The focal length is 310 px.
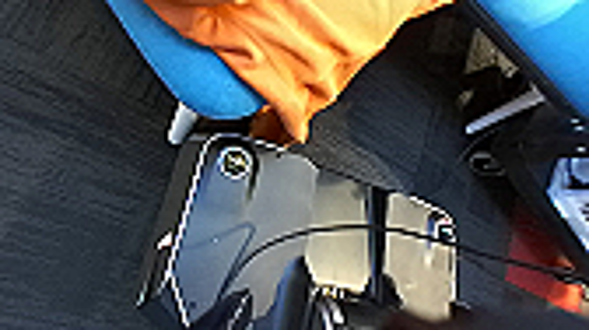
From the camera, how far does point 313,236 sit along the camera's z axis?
24.38 inches

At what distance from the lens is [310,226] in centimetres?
58.9

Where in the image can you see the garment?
(299, 43)

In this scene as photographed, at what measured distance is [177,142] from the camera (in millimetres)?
706
